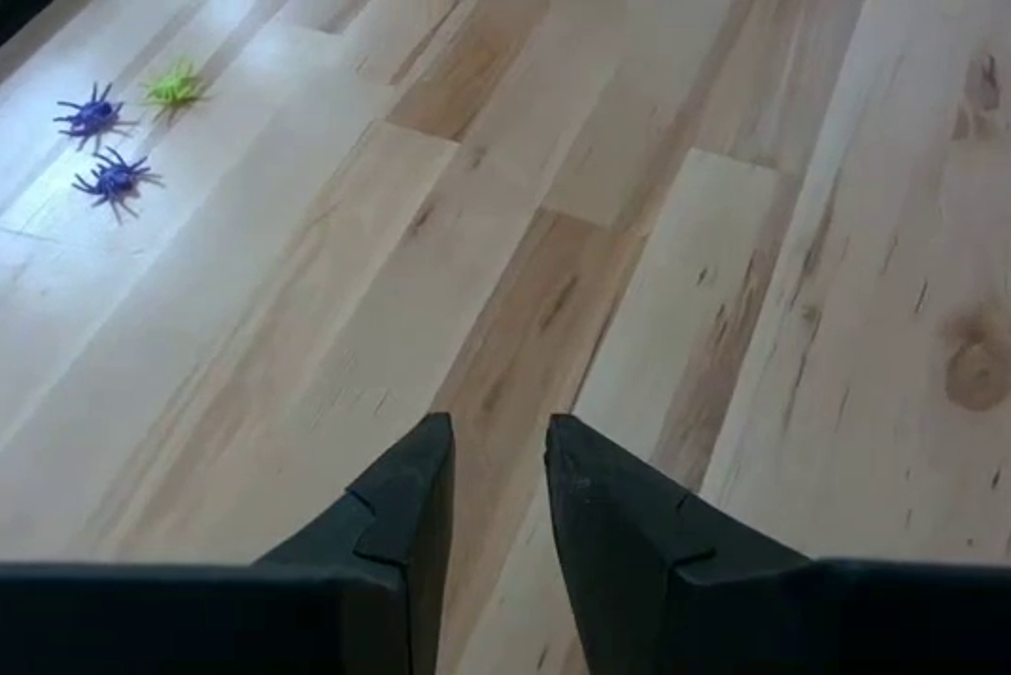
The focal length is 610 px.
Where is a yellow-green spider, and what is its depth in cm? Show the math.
Position in the image: (174, 89)
Edge pixels: (148, 101), (197, 77)
Size in pixels = sqrt((197 - 148)^2 + (101 - 77)^2) = 55 px
Real size: about 2.7 cm
Distance = focal length * real size / size in pixels = 610 * 2.7 / 55 = 29.9 cm
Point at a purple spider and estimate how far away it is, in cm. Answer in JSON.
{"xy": [95, 118], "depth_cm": 29.7}
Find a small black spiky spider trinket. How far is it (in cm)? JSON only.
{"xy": [116, 174], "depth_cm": 27.8}
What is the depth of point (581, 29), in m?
0.284
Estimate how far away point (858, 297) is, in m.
0.206
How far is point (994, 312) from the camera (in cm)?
19.8
